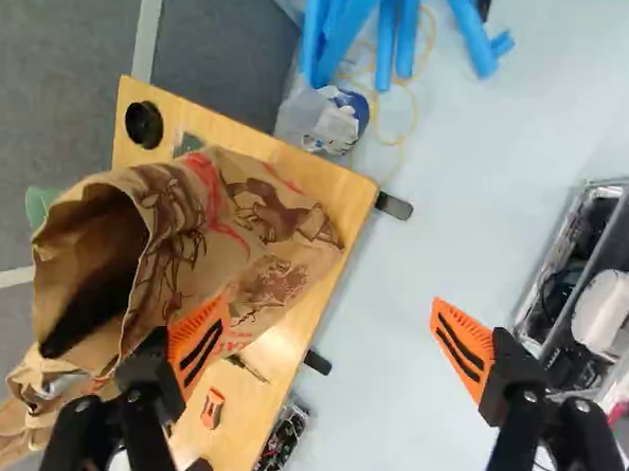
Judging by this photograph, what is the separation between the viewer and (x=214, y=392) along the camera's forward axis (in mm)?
566

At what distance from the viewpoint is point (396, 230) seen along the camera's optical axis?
3.318 feet

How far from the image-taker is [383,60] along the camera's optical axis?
91.6 centimetres

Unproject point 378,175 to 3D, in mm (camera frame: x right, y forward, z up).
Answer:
(259, 1020, 242)

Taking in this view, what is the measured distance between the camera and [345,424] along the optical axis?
1.25m

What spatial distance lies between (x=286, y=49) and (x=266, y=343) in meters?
1.00

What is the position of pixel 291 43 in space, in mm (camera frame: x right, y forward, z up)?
(-81, 966, 698)

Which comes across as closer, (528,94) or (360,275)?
(528,94)

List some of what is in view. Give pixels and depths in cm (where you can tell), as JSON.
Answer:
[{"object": "paper bag", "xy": [241, 236]}, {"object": "floor", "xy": [389, 388], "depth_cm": 111.0}]

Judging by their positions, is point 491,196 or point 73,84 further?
point 491,196

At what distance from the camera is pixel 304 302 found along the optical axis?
41.2cm

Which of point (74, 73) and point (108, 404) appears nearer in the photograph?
point (108, 404)

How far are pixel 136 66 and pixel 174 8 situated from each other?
0.533 ft

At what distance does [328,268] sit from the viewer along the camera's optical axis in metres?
0.37

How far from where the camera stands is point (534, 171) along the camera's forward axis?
0.79 m

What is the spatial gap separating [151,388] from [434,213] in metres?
1.00

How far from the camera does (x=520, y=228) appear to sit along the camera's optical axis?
2.693 feet

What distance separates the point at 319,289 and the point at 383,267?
0.72 metres
